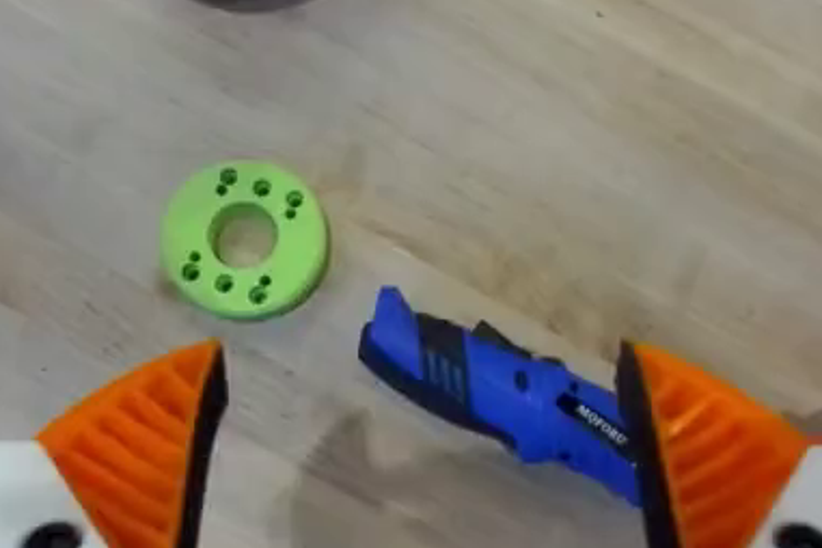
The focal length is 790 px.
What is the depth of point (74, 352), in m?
0.430
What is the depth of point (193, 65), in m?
0.462
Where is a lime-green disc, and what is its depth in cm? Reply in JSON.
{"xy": [240, 292], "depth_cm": 42.1}
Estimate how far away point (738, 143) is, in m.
0.478
